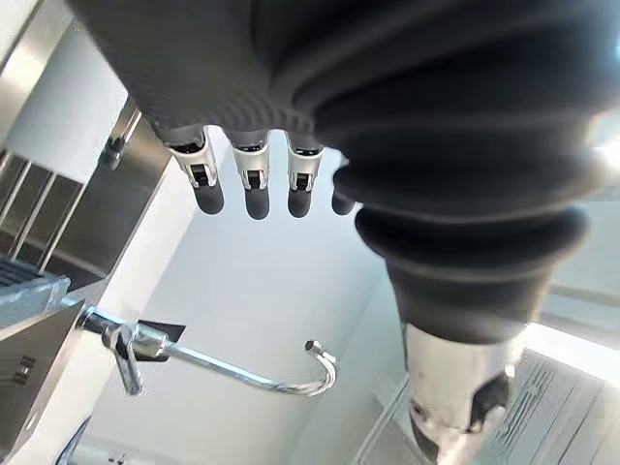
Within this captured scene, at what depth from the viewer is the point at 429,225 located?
61 mm

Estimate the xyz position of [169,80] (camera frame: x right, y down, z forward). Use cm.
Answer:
(-3.6, -3.9, 7.1)

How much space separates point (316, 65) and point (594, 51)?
4.0 centimetres

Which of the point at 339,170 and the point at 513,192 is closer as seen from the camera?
the point at 513,192

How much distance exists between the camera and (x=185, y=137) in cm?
10.7

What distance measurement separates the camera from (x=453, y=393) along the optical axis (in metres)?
0.089

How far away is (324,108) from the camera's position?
6.0 cm

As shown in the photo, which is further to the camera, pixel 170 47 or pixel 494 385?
pixel 494 385

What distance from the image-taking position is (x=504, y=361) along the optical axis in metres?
0.082

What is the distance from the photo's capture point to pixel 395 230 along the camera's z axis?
0.068 meters

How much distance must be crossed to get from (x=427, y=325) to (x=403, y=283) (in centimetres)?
1.6

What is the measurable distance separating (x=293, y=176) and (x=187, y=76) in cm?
9.2

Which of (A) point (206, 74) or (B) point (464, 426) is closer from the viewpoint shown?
(A) point (206, 74)

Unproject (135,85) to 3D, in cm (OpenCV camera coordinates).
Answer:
(-4.6, -3.9, 7.4)

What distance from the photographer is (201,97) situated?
73mm

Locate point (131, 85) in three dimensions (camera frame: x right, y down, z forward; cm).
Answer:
(-4.7, -4.0, 7.4)

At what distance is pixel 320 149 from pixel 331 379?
1.971 ft

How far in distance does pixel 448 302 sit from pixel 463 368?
26mm

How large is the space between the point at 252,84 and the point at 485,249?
6.0 cm

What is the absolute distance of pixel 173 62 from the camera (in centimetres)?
6.5

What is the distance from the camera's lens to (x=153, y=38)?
0.060 metres
